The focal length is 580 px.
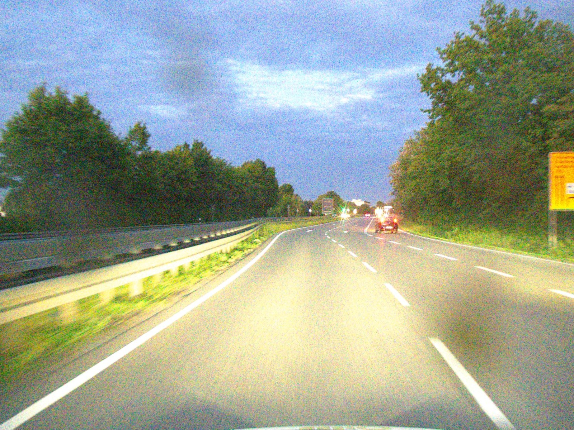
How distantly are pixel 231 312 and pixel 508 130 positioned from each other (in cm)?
3823

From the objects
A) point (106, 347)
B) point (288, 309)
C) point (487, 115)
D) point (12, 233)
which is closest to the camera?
point (106, 347)

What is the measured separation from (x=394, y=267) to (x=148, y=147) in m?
47.2

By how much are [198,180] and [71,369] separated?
2771 inches

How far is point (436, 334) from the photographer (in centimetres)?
767

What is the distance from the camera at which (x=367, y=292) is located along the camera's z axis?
11886mm

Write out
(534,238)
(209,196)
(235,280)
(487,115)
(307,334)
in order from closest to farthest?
1. (307,334)
2. (235,280)
3. (534,238)
4. (487,115)
5. (209,196)

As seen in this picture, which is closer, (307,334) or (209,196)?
(307,334)

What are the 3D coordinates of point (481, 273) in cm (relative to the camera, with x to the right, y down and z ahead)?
(564, 162, 1655)

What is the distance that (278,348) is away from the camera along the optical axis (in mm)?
6796

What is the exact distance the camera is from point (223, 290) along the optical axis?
462 inches

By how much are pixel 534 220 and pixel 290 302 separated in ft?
87.8

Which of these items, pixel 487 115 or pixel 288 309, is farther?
pixel 487 115

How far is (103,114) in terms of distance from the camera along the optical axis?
1937 inches

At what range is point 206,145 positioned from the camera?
255 feet

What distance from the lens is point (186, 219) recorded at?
72.6 m

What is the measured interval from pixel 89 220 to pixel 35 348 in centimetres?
4399

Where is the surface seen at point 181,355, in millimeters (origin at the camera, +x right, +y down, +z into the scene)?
(-1152, 1472, 6418)

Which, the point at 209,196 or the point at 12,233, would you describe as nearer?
the point at 12,233

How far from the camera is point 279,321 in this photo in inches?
333

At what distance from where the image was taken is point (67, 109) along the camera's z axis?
42226 mm

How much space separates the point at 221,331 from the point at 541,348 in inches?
159

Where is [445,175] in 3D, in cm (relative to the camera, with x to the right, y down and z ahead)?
(1176, -278, 4259)
